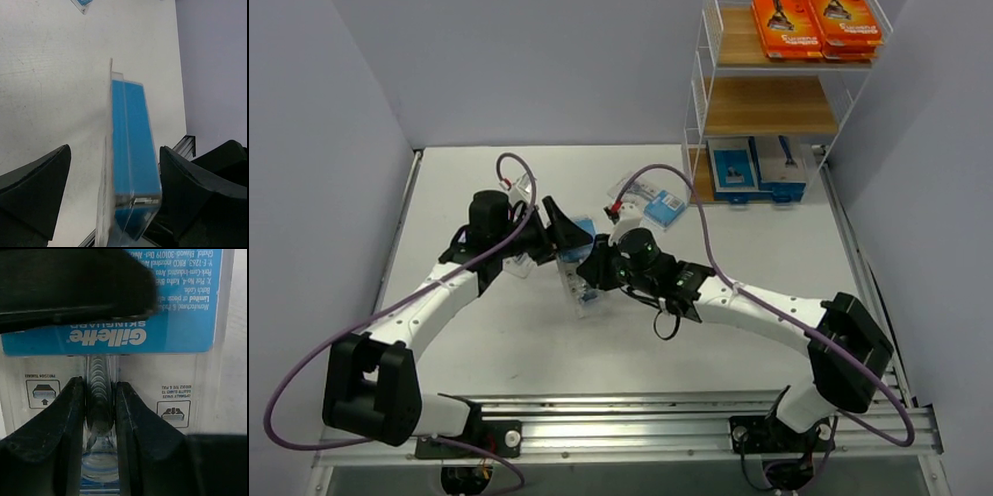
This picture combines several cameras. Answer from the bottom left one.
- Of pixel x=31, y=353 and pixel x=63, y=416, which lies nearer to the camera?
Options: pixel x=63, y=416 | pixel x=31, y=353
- pixel x=63, y=416
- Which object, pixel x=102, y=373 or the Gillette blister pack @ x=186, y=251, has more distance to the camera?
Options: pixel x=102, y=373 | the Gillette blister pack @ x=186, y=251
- pixel x=102, y=373
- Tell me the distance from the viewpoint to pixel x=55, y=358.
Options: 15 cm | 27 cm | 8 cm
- 15 cm
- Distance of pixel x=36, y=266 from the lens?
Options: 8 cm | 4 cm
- 8 cm
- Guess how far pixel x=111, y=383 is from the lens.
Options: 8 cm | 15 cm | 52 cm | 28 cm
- 15 cm
